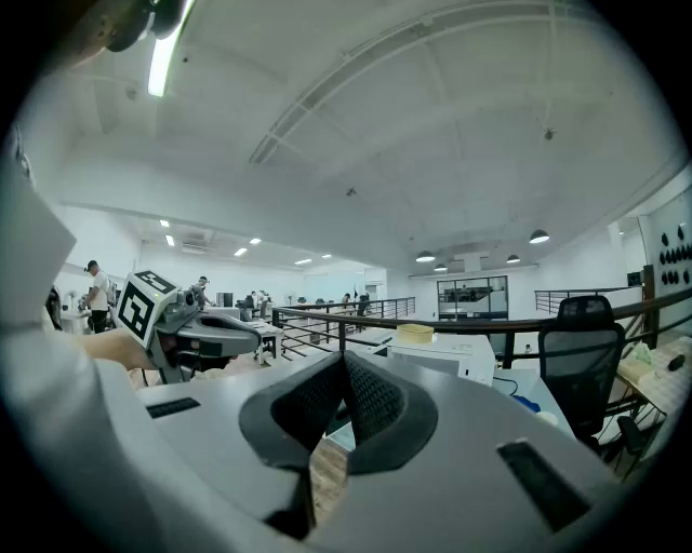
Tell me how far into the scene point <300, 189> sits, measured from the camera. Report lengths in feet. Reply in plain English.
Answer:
9.3 ft.
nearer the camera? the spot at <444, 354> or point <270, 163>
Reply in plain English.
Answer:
That's the spot at <444, 354>.
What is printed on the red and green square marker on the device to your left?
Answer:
The marker is actually black and white, and it shows a blocky pattern.
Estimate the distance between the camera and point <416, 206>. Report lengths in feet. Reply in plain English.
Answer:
11.8 ft, roughly.
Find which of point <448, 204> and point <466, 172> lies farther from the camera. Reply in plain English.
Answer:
Point <448, 204> is the farther one.
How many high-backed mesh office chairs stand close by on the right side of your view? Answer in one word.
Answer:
One
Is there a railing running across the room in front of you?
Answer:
Yes, a dark railing runs across the room.
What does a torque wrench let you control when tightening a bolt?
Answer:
How much turning force is applied
